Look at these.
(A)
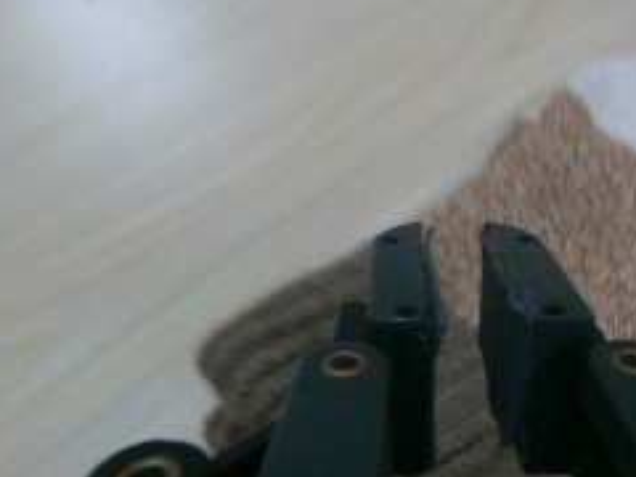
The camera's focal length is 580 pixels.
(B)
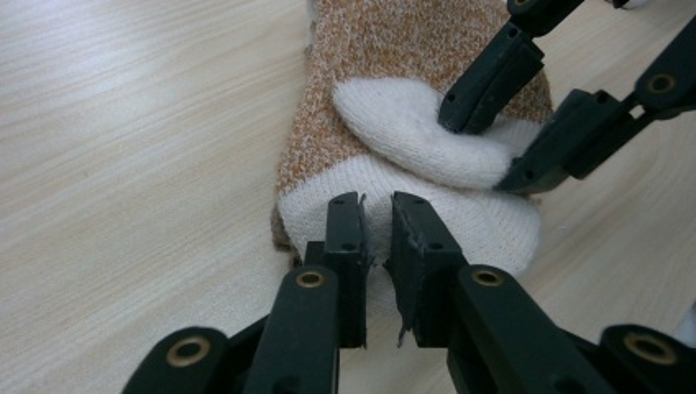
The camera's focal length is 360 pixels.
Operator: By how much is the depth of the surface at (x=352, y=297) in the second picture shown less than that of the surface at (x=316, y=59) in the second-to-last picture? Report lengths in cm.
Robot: 16.8 cm
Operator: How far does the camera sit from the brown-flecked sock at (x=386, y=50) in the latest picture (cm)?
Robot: about 15.9 cm
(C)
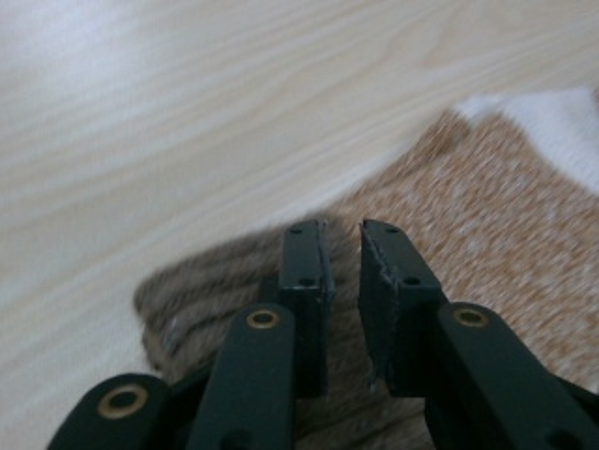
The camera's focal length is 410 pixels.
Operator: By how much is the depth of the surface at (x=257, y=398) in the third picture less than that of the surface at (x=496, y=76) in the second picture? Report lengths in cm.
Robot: 7.7 cm
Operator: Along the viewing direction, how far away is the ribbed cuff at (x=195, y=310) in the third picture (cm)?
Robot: about 13.0 cm
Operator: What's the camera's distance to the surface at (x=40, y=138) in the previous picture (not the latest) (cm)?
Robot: about 16.7 cm
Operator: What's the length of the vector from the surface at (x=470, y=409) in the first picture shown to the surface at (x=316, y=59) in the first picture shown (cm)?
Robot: about 15.5 cm
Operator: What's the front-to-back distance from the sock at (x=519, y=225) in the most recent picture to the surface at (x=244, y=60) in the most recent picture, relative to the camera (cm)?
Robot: about 3.2 cm
